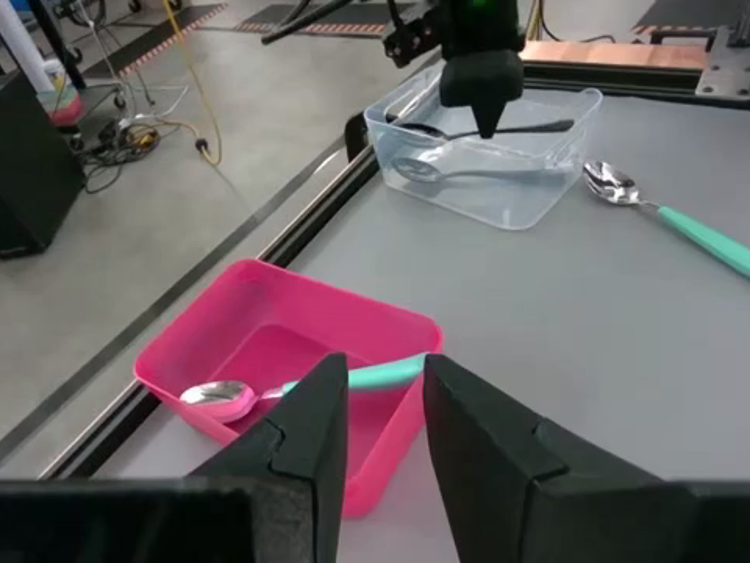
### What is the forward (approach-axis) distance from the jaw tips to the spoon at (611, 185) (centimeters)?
~37.3 cm

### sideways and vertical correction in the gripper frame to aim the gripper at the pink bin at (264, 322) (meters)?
Left 0.076 m / down 0.122 m

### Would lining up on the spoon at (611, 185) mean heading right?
Yes

